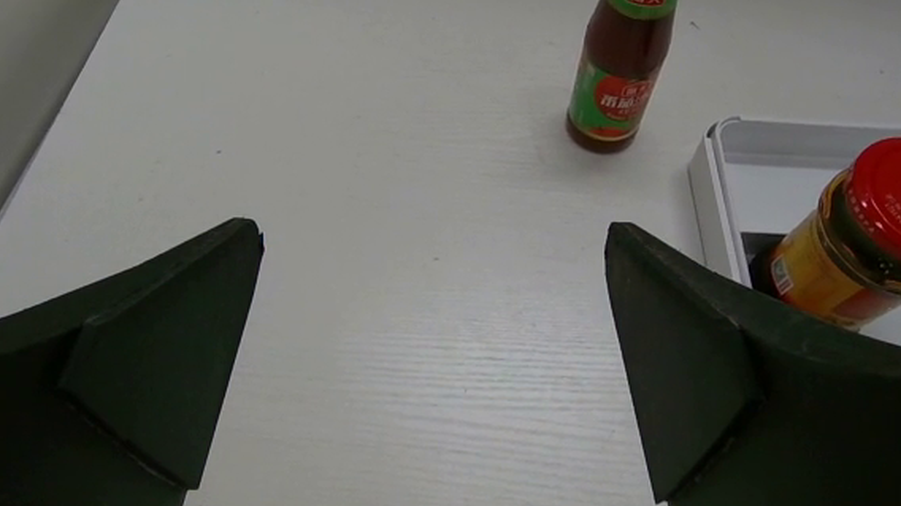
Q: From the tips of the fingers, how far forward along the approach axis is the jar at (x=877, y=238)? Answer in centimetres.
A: 6.1 cm
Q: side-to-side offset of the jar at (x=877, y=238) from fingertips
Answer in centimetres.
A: Right 18.6 cm
